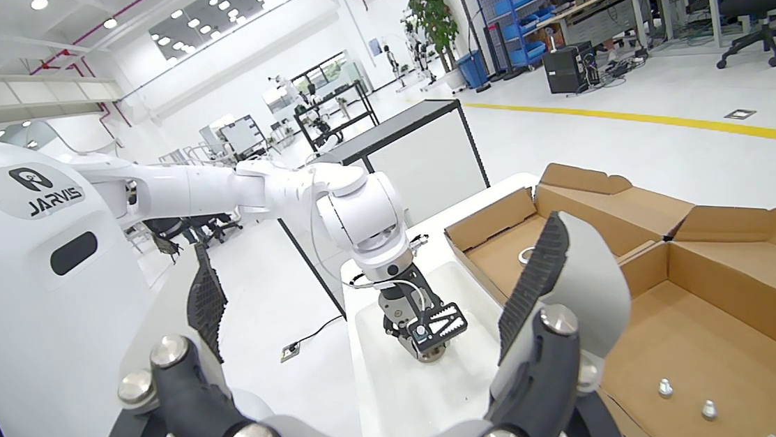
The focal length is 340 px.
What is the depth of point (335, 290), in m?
1.406
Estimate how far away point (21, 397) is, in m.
0.259
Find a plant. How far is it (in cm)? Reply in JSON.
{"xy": [431, 13], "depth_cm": 477.6}
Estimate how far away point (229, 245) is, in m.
4.860
